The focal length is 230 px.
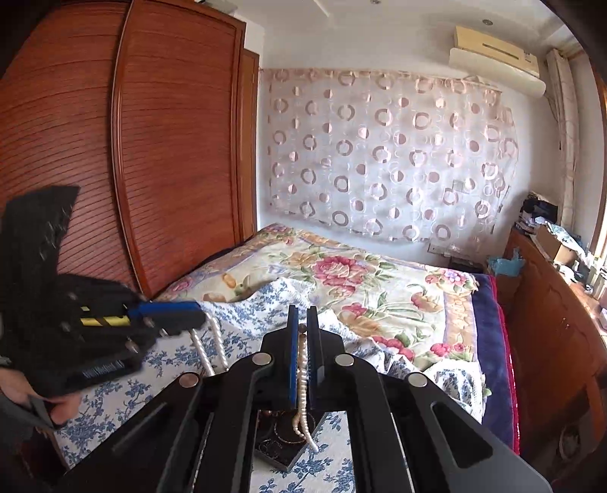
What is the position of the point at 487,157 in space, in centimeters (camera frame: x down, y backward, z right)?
(-78.9, -129.9, 147.7)

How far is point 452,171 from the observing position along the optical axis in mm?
1508

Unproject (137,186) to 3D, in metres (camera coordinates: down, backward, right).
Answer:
(-0.280, -0.738, -0.663)

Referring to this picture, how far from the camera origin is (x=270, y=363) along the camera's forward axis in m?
0.076

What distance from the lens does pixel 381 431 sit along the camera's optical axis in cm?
4.5

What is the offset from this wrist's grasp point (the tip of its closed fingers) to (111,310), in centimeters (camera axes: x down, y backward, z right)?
(0.5, -0.4, -14.9)

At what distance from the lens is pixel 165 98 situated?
0.694 m

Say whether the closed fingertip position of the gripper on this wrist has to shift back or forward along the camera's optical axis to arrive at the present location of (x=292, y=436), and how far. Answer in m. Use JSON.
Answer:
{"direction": "forward", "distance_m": 0.122}

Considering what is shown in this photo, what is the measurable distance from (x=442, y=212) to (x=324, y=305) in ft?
4.675

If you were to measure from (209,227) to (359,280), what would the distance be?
2.751 feet

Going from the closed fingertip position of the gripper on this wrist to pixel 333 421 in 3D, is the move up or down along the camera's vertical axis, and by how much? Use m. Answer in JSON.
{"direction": "down", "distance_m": 0.210}

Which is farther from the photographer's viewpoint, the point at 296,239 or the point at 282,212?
the point at 282,212

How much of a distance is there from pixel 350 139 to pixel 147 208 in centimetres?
163.6

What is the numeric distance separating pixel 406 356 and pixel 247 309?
587 millimetres

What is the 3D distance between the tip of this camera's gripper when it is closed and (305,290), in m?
0.913

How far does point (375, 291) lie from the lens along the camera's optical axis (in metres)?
1.049

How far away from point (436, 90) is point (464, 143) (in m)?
0.483

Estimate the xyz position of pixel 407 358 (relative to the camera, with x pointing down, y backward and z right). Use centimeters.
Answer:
(34.6, -68.2, 35.7)

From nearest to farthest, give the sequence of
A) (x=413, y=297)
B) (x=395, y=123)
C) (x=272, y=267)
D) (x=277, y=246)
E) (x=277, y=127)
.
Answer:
(x=413, y=297) < (x=272, y=267) < (x=277, y=246) < (x=395, y=123) < (x=277, y=127)

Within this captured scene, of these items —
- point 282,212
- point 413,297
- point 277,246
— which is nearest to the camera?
point 413,297

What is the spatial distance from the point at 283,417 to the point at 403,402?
29.4cm

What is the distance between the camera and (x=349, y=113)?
1.674 m

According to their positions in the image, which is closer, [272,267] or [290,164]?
[272,267]

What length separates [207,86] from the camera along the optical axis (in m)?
0.866

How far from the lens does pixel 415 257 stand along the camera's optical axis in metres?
1.946

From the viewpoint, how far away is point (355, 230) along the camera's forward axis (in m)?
2.104

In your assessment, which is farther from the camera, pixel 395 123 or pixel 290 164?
pixel 290 164
